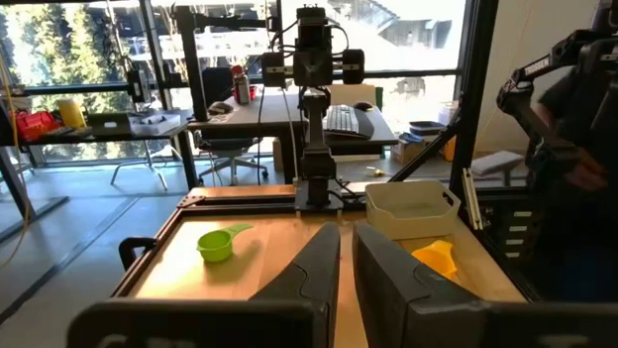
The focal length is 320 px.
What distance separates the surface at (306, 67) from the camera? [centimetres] 60 centimetres.
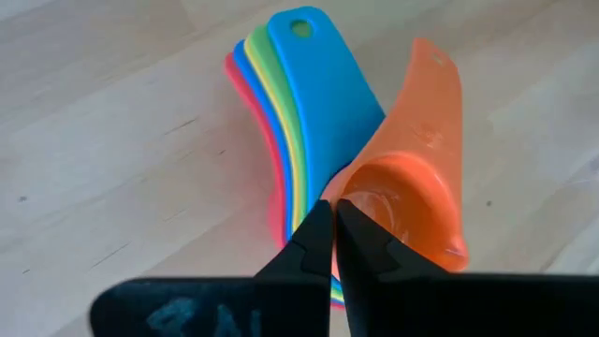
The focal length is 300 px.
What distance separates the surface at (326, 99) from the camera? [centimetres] 13 centimetres.
